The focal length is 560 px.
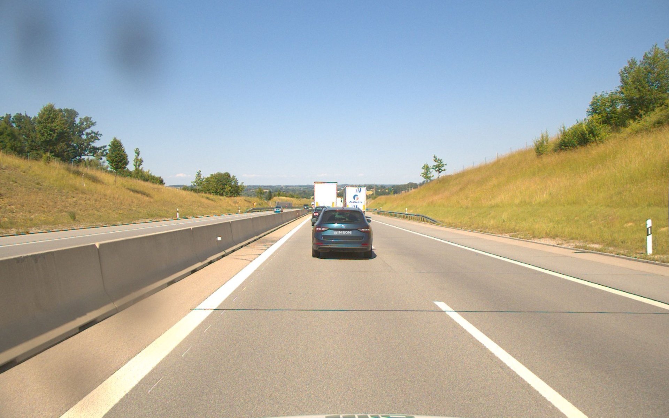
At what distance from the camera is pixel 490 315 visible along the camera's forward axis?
7.92m

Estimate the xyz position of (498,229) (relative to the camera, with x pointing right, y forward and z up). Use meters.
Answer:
(9.40, 33.47, -1.33)

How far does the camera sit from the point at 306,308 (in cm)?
837

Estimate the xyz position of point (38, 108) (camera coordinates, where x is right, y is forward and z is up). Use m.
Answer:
(-30.38, 56.63, 9.35)

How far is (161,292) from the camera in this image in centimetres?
1004

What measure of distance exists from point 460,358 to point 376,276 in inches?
253

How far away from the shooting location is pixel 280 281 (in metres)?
11.3

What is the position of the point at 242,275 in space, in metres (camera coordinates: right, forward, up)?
(-2.09, 12.04, -1.43)

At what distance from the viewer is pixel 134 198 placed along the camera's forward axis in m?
65.6

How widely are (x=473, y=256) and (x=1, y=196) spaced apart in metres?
35.4

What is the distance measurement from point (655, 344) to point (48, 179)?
55.6 metres

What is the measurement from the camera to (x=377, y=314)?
25.6 ft

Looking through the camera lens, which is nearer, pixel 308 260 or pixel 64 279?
pixel 64 279

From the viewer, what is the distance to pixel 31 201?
41.8 meters

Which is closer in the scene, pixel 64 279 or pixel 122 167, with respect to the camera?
pixel 64 279

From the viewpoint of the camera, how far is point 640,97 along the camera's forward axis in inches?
1605

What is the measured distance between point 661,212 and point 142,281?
19.7 metres

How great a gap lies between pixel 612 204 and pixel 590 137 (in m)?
20.2

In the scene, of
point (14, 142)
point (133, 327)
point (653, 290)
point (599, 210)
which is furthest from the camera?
point (14, 142)

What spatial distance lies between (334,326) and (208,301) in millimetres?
2685

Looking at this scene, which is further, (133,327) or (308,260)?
(308,260)

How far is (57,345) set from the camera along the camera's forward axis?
6287 millimetres

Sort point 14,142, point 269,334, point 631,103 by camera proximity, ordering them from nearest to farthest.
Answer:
point 269,334 → point 631,103 → point 14,142
